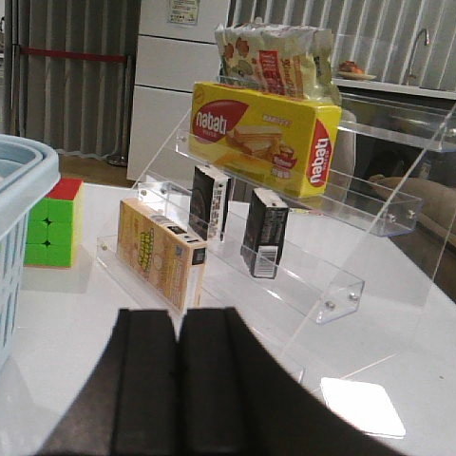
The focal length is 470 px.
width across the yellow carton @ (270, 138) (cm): 9.1
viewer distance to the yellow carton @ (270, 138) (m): 0.486
